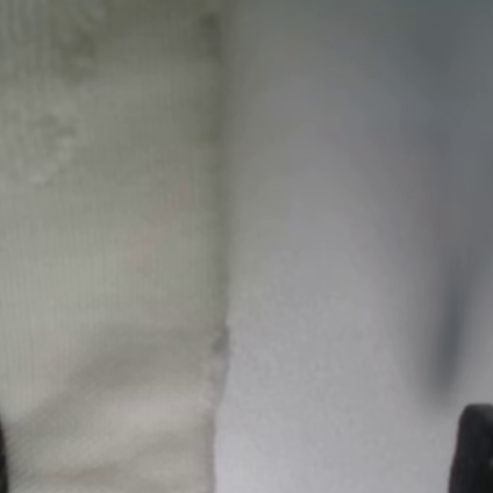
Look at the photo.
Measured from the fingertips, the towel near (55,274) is 4.0 centimeters away.
